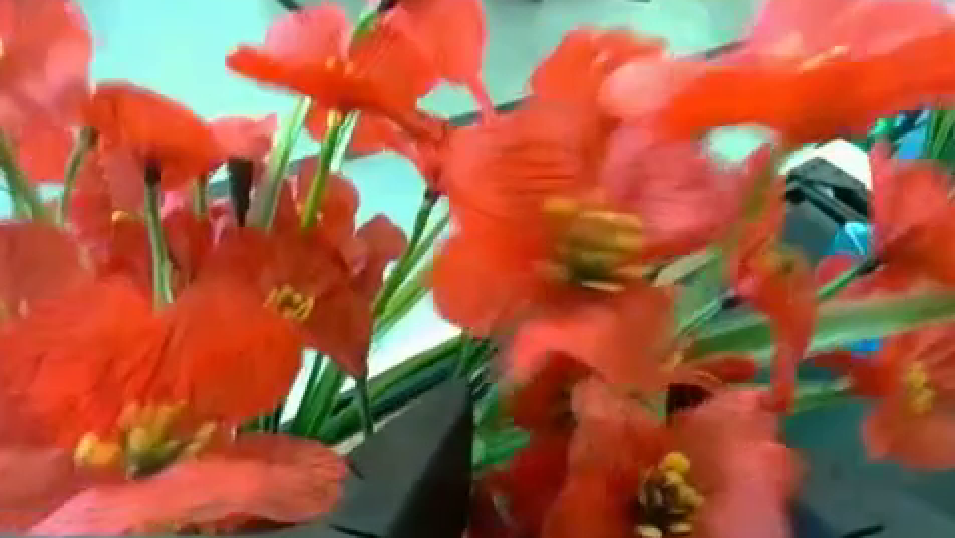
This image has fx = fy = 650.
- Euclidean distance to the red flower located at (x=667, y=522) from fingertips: 3.0 cm
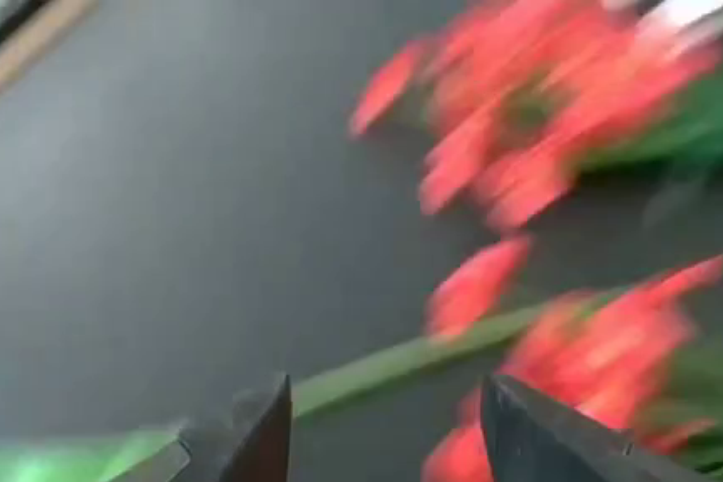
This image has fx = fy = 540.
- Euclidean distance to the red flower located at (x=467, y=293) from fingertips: 10.7 cm
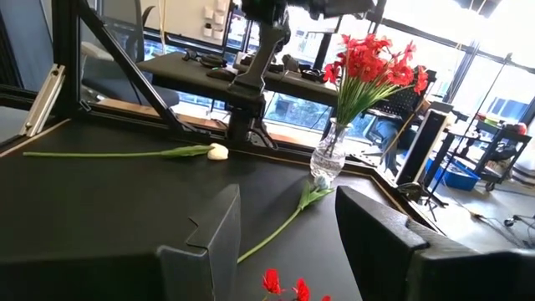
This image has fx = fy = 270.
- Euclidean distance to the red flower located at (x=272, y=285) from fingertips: 20.8 cm
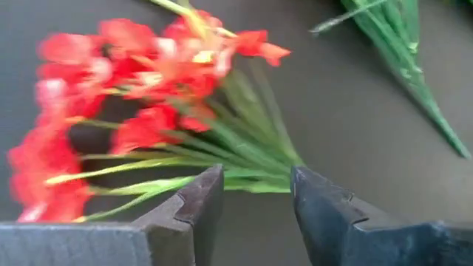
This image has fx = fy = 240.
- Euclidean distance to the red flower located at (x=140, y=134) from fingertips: 6.4 cm
